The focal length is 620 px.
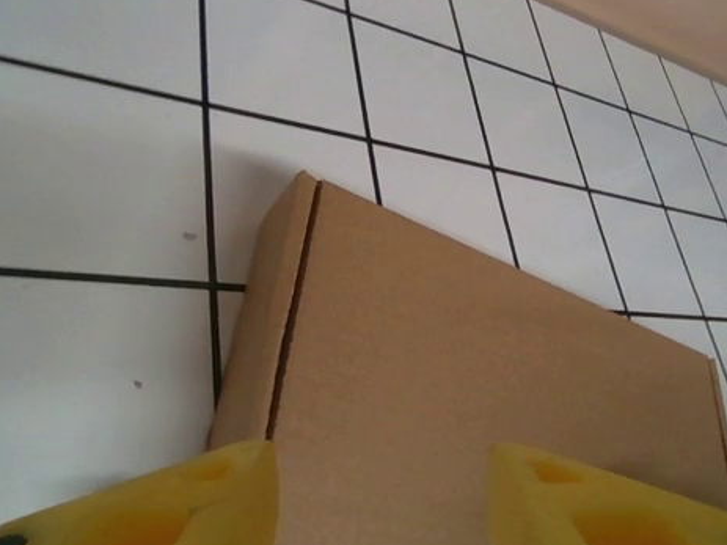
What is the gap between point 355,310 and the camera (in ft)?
0.829

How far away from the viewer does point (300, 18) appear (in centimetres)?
37.9

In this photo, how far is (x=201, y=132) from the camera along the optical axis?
1.013ft

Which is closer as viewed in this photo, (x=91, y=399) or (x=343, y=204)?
(x=91, y=399)

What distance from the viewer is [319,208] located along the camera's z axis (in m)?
0.262

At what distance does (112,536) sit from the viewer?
0.073 metres

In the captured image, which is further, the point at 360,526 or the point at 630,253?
the point at 630,253

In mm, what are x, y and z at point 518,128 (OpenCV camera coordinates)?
(116, -108, 456)

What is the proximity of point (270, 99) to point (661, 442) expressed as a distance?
0.279m

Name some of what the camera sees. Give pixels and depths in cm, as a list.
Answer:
- box lid (470,368): 27.4 cm

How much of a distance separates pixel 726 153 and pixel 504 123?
1.110 ft

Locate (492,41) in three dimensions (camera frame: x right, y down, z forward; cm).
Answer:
(10.2, -18.3, 48.3)

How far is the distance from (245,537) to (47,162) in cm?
23.4

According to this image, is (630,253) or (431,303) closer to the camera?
(431,303)

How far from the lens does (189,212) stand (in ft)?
0.946

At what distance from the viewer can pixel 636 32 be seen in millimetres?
651

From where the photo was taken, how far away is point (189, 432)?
0.252 metres

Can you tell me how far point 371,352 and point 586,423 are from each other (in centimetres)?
12.4
